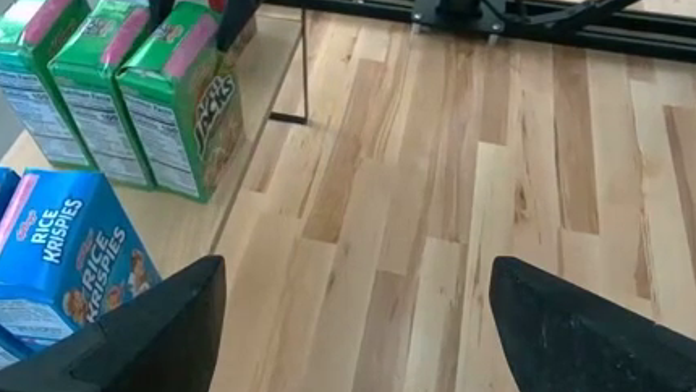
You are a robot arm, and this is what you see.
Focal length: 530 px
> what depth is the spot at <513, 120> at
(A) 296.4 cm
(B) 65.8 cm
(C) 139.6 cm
(B) 65.8 cm
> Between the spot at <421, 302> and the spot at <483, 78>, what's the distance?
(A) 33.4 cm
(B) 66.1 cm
(A) 33.4 cm
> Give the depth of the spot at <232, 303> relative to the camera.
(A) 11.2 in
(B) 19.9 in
(B) 19.9 in
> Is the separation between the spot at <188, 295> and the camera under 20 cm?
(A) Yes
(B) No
(A) Yes
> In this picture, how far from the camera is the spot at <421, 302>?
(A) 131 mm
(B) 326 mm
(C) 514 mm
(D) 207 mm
(C) 514 mm
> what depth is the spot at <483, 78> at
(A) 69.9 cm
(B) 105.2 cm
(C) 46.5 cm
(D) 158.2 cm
(A) 69.9 cm
